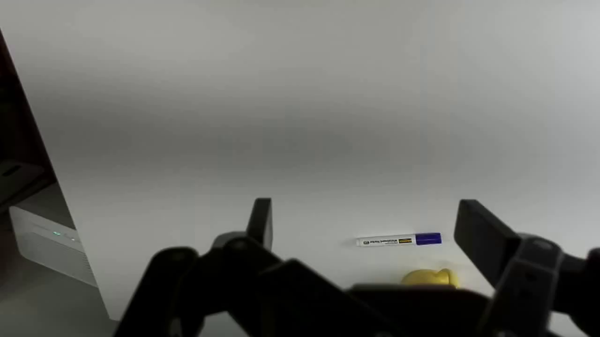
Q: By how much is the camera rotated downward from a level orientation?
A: 60°
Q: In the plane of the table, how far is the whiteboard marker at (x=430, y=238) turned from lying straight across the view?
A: 14°
